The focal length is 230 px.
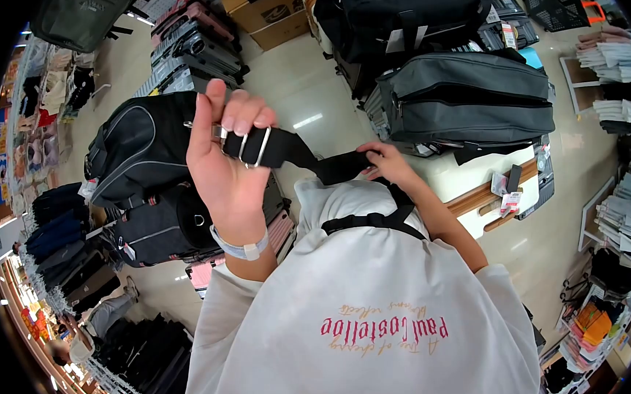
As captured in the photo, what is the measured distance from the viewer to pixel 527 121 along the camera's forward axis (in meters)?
0.319

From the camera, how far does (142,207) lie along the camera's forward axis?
56.7cm

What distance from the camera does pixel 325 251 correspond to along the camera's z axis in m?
0.280

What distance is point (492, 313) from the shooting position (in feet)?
0.556

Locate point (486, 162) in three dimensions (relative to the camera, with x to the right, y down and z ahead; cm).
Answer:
(51.1, -10.3, 53.0)

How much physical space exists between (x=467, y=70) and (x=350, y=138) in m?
0.975

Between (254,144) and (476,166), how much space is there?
0.631 meters

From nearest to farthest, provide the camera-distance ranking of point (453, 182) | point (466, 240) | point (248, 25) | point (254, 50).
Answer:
point (466, 240) < point (453, 182) < point (248, 25) < point (254, 50)

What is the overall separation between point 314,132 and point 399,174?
0.972m

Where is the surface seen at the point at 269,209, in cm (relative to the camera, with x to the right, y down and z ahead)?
(-23.9, 6.6, 116.0)

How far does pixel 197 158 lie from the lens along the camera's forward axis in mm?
172

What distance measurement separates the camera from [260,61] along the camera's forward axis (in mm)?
1172

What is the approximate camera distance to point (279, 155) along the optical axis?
0.220m

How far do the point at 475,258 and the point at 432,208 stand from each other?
0.127 meters

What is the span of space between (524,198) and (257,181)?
84.7 centimetres

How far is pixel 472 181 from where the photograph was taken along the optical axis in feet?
1.786

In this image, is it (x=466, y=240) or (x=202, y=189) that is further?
(x=466, y=240)

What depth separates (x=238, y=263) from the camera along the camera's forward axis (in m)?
0.293

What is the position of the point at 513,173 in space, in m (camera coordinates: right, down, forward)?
(0.619, -0.073, 0.499)

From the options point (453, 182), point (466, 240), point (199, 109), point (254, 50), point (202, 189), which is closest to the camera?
point (199, 109)

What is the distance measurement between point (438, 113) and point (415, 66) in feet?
0.329

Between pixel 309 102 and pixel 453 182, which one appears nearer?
pixel 453 182
